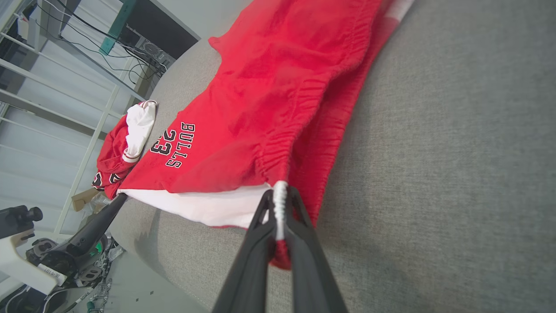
From this vantage point, how far off is pixel 270,120 in cm?
Answer:
17.8 centimetres.
From this vantage point, how far off is pixel 92,258 in cm?
Answer:
26.1 centimetres.
From this vantage point, how far off is pixel 359,223 in cm?
Answer:
12.8 centimetres.
From this vantage point, how far off is pixel 147,36 in cm?
Answer:
121.5 centimetres.
From this vantage point, how far off is pixel 192,77 in cm?
Answer:
40.4 centimetres.
From this vantage point, how far off is pixel 136,288 in cm?
Answer:
89.6 centimetres.
Does pixel 460,209 sit beyond the 20 centimetres mark from the camera?
Answer:
No.
distance pixel 136,288 and pixel 192,77
(in cm)
Answer:
99.3 centimetres.
